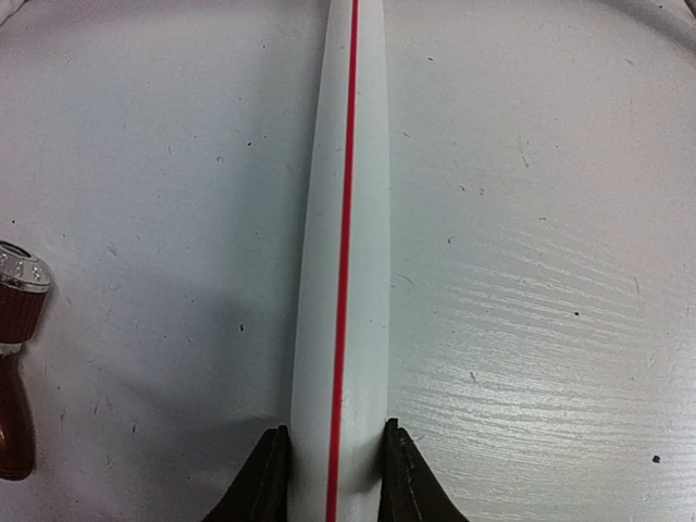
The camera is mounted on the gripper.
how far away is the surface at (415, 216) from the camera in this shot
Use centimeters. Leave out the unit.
12.4
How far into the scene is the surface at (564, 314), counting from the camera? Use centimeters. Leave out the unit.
10.9
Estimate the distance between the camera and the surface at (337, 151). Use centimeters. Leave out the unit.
12.7
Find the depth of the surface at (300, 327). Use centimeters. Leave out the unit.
10.8
